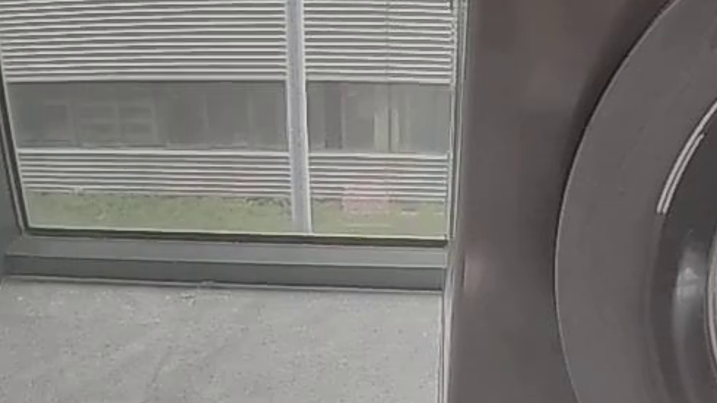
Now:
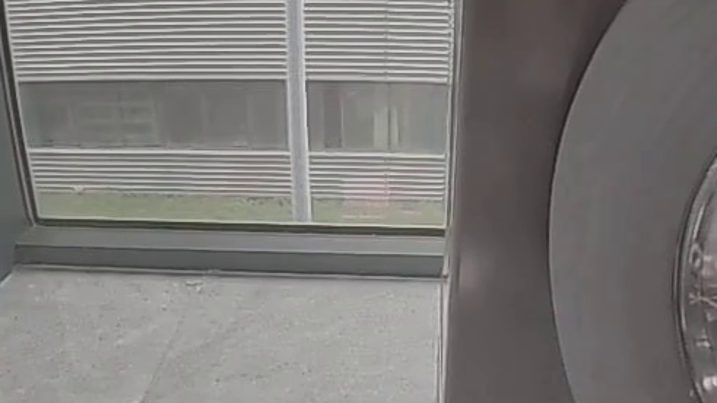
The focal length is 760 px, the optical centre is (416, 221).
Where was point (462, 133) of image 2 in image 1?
[466, 137]
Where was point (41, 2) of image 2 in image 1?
[39, 2]
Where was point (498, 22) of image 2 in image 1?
[506, 35]
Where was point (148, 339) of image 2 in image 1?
[141, 354]
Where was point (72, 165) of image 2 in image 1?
[68, 166]
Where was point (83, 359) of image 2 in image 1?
[75, 375]
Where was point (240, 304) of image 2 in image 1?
[236, 318]
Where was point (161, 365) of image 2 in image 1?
[154, 382]
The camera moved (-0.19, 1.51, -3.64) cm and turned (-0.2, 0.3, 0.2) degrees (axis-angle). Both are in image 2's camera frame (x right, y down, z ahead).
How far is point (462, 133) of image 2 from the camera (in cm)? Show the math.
In image 1: (466, 137)
Lens distortion: small
Without the rotation = (466, 137) rotated by (0.2, -0.3, -0.2) degrees = (462, 134)
Parallax in y = 134 − 133 = 1 px, too small to triangulate
Estimated depth ≈ 48.2 cm
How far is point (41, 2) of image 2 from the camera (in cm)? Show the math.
In image 1: (39, 2)
Lens distortion: too large to triangulate
Estimated depth ≈ 118.8 cm
